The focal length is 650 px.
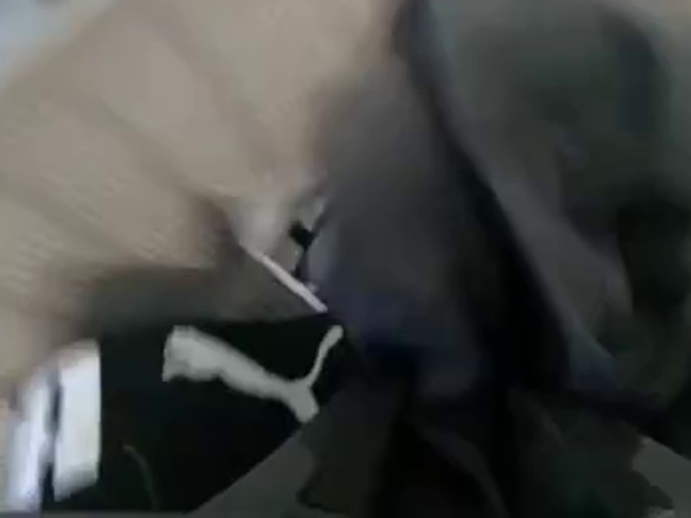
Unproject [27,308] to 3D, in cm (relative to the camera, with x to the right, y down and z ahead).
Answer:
(-8.8, 1.4, 18.7)

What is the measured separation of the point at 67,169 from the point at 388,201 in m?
0.105

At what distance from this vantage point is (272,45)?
7.17 inches

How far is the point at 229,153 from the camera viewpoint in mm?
199

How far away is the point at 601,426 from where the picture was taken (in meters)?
0.075

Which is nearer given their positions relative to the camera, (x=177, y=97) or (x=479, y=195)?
(x=479, y=195)

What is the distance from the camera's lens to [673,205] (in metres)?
0.097

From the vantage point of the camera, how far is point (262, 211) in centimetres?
22.4

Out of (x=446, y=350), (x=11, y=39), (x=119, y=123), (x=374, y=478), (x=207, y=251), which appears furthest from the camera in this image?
(x=207, y=251)

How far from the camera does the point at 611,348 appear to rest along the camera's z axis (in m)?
0.089

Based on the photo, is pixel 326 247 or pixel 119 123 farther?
pixel 119 123

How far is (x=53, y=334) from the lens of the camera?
0.649 ft

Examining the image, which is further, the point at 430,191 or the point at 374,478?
the point at 430,191

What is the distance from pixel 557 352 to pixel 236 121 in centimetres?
13.2

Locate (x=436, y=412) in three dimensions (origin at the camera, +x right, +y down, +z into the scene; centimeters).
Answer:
(1.3, 2.2, 9.0)

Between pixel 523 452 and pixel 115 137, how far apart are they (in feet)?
0.434

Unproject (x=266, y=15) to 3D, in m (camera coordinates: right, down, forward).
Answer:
(-0.021, -0.064, 0.175)

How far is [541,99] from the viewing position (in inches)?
3.79

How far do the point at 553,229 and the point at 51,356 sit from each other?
0.165 metres

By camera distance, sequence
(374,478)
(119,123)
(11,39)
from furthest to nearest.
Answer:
(119,123) > (11,39) > (374,478)

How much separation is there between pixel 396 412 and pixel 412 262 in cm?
2.2

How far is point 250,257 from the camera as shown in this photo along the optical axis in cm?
23.1

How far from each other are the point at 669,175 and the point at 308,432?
0.068 m
